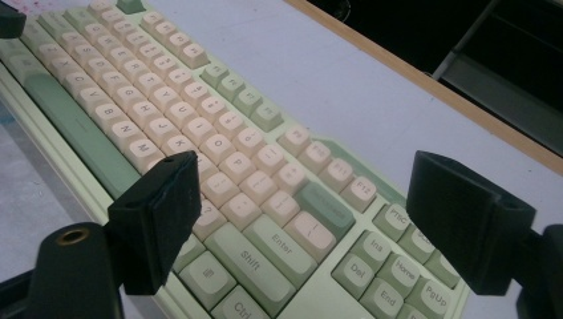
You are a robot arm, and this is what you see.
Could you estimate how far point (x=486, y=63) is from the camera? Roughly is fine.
approximately 135 cm

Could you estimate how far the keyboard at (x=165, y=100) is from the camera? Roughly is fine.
approximately 20 cm

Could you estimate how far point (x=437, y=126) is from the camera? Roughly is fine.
approximately 33 cm

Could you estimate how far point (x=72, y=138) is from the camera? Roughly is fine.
approximately 17 cm

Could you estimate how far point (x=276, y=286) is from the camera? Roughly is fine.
approximately 14 cm

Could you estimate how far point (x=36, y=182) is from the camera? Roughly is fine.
approximately 17 cm

